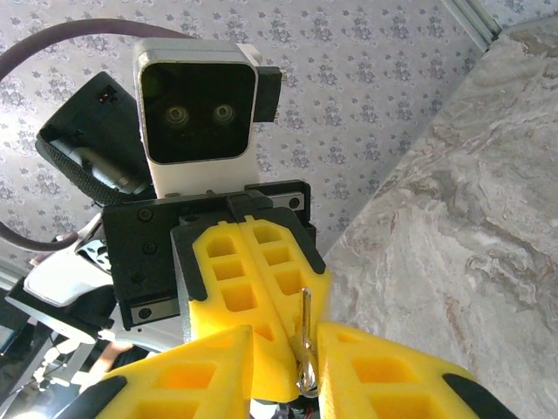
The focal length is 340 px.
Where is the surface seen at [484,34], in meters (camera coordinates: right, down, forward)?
(0.452, -0.388, 0.746)

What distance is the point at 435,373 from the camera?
0.208ft

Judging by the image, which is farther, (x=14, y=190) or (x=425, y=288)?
(x=14, y=190)

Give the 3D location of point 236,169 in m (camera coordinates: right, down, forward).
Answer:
(-0.021, -0.019, 0.165)

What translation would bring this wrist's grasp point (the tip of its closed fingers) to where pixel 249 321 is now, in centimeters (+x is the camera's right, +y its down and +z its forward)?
(-1.0, -0.1, 1.1)

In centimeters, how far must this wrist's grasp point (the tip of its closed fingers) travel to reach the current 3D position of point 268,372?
1.4

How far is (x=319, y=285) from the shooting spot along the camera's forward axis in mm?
118

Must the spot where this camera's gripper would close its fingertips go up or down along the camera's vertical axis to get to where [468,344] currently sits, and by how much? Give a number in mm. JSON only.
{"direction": "down", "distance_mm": 123}

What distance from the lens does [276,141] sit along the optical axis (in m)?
0.742

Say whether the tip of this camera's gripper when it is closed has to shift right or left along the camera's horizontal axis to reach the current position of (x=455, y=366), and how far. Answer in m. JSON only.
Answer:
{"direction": "right", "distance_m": 0.034}

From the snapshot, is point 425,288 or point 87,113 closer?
point 87,113

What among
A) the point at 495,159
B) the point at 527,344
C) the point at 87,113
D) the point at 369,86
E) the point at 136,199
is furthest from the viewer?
the point at 369,86

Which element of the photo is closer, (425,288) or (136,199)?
(136,199)

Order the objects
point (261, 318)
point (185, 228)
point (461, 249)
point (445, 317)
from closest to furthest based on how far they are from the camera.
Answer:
point (261, 318), point (185, 228), point (445, 317), point (461, 249)

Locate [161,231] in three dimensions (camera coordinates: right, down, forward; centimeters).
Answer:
(-5.2, 1.0, 14.8)

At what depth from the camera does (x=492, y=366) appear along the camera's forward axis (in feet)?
1.198

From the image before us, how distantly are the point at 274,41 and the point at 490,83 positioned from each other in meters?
0.422

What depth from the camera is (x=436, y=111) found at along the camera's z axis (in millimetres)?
797

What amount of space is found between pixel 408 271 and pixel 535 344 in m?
0.206

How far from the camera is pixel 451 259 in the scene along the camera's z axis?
1.593ft

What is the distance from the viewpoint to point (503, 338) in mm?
372

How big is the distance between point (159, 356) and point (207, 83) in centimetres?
9.8

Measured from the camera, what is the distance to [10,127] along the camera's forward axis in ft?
2.085

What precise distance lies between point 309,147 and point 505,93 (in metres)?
0.374

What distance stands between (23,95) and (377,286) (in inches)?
28.65

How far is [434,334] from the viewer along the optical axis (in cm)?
44.0

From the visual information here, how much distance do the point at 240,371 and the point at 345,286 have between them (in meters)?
0.600
